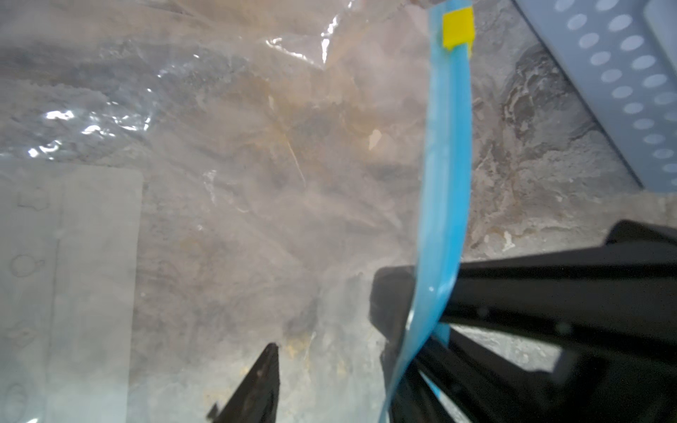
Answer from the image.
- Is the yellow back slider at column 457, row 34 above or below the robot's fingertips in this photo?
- above
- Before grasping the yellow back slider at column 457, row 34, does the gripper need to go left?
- no
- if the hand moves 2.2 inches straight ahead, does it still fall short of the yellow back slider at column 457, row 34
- no
